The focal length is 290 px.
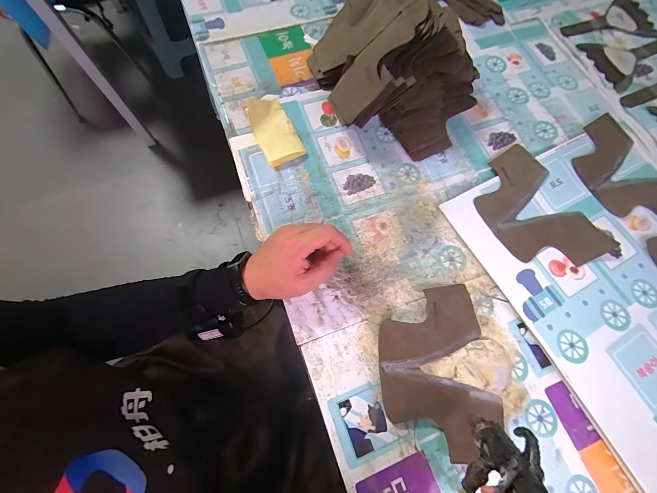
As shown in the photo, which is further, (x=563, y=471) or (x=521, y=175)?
(x=521, y=175)

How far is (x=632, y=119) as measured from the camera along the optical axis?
0.529m

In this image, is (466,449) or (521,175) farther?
(521,175)

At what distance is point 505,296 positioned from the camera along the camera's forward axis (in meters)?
0.400

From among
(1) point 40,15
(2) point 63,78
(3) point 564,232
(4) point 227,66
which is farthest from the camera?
(2) point 63,78

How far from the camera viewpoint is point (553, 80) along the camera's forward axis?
55.8 cm

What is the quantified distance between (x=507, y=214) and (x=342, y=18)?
43.8cm

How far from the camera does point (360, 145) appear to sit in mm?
477

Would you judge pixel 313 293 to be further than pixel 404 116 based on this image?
No

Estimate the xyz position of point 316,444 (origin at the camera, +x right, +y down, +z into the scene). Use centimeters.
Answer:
(-2.1, 35.4, 52.0)

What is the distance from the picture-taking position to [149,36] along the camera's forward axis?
5.440 feet

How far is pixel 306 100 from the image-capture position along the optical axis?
1.683ft

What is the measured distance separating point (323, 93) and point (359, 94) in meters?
0.112

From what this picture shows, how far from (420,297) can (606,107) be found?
52.6 centimetres

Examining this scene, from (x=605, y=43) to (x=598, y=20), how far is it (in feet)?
0.268

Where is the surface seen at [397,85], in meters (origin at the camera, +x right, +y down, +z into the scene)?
(0.098, -0.230, 0.415)

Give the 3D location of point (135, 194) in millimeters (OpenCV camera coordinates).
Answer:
(-929, -252, 1403)

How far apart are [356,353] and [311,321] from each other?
0.225 ft

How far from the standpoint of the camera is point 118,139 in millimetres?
1483

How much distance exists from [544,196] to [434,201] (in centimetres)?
17.2

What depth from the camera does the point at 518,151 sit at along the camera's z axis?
1.573 ft

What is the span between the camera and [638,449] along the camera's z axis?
33.1cm

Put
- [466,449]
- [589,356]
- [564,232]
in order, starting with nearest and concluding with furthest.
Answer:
[466,449], [589,356], [564,232]
